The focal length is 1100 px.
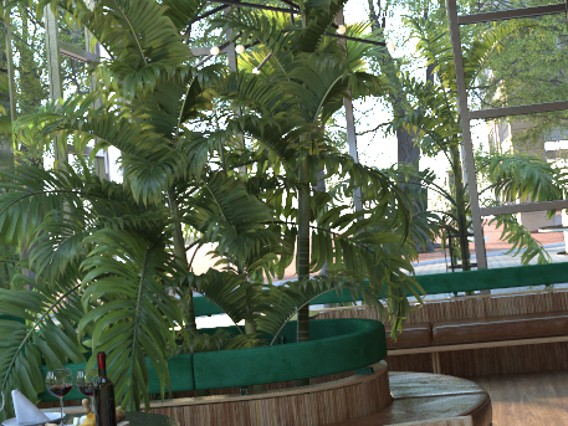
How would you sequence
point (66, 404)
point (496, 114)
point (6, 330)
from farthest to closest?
point (496, 114) → point (66, 404) → point (6, 330)

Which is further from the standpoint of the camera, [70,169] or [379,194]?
[379,194]

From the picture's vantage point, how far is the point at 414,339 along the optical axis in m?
8.68

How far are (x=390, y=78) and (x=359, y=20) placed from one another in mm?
575

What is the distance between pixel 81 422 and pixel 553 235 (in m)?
6.03

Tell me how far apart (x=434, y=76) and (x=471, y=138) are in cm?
61

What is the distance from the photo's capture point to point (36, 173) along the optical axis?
5752 millimetres

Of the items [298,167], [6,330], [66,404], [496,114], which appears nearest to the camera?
[6,330]

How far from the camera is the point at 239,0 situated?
686cm

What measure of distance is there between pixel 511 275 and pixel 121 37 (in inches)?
173

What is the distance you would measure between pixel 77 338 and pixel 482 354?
4854mm

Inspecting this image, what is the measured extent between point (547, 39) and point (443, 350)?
2.74 m

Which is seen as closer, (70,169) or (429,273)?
(70,169)

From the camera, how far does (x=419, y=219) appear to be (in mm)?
9336

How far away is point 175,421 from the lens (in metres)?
3.98

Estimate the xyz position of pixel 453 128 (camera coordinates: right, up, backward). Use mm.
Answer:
(1426, 715, -9278)

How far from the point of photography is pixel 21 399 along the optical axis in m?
4.21

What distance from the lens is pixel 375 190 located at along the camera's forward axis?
18.7 feet

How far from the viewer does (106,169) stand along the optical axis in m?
9.43

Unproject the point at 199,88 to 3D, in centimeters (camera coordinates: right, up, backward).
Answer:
(-44, 65, -574)

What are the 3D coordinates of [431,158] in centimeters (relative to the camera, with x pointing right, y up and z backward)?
(125, 47, -931)

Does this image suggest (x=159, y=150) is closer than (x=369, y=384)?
No

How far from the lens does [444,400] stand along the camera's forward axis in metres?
5.45
